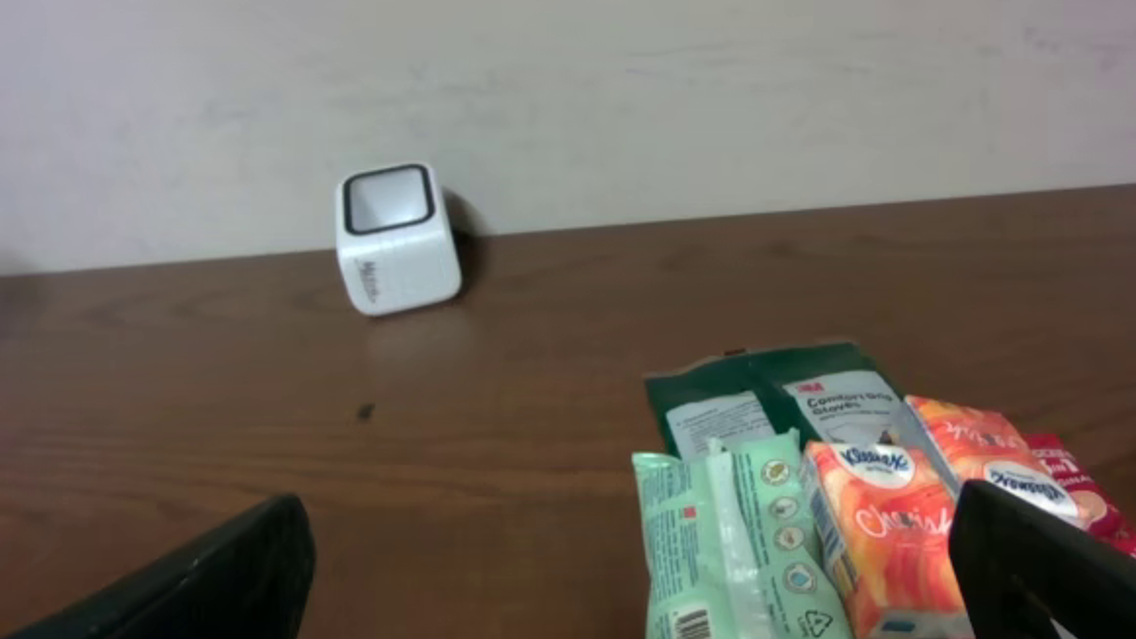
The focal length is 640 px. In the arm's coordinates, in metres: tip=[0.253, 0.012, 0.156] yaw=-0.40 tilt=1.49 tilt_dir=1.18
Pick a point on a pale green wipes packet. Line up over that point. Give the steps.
Pale green wipes packet: at (745, 608)
Where the gripper would land: below the image
Offset right in the image: about 0.029 m
Offset up in the image: about 0.086 m
Image right, in the arm's axes = (cos(yaw), sin(yaw)) = (cos(-0.40), sin(-0.40)) = (0.921, -0.389)
Image up, in the arm's axes = (-sin(yaw), cos(yaw)) = (0.389, 0.921)
Move = offset right * image right + offset up * image up = 0.029 * (0.921, -0.389) + 0.086 * (0.389, 0.921) = (0.060, 0.068) m
Goal = tip + move = (0.253, 0.012) + (0.060, 0.068) = (0.313, 0.080) m
Length of the move = sqrt(0.060^2 + 0.068^2) = 0.091 m
Lined up already (within 0.02 m)? 0.091 >= 0.02, so no
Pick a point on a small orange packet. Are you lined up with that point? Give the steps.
Small orange packet: at (884, 509)
Where the gripper would land: below the image
Offset right in the image: about 0.087 m
Offset up in the image: about 0.111 m
Image right, in the arm's axes = (cos(yaw), sin(yaw)) = (cos(-0.40), sin(-0.40)) = (0.921, -0.389)
Image up, in the arm's axes = (-sin(yaw), cos(yaw)) = (0.389, 0.921)
Move = offset right * image right + offset up * image up = 0.087 * (0.921, -0.389) + 0.111 * (0.389, 0.921) = (0.123, 0.068) m
Goal = tip + move = (0.253, 0.012) + (0.123, 0.068) = (0.376, 0.080) m
Length of the move = sqrt(0.123^2 + 0.068^2) = 0.141 m
Lined up (within 0.02 m)? 0.141 >= 0.02, so no
